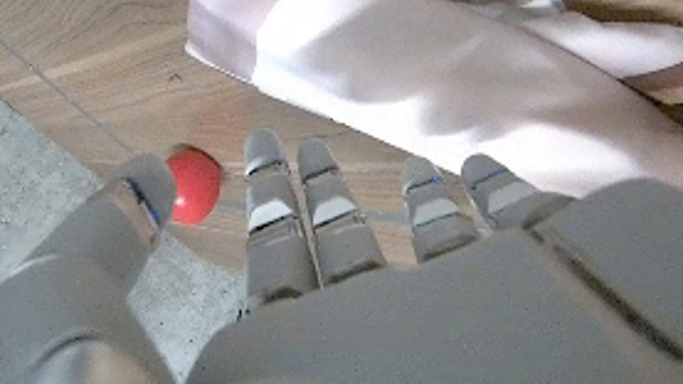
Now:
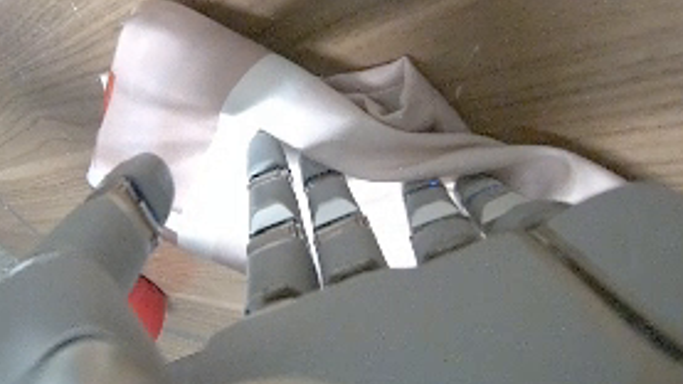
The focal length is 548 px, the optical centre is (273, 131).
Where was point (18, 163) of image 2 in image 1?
[92, 53]
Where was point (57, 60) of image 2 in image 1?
out of view
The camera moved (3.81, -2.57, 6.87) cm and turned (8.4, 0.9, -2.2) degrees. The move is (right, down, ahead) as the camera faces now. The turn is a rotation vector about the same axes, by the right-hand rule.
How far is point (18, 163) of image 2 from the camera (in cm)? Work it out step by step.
In image 1: (92, 53)
Lens distortion: small
Corrected for the turn = (92, 53) rotated by (-8.4, -0.9, 2.2) degrees = (86, 127)
Disparity in x = 86 - 18 = 68 px
Pixels from centre = 86 - 273 = -187 px
Depth = (focal length × move right - pixels from centre × move ahead) / disparity = (548 × 3.81 - (-187) × 6.87) / 68 = (2087.88 - (-1284.69)) / 68 = 3372.57 / 68 = 49.6 cm
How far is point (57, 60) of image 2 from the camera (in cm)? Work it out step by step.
In image 1: out of view, so can't triangulate
Estimated depth ≈ 32.0 cm
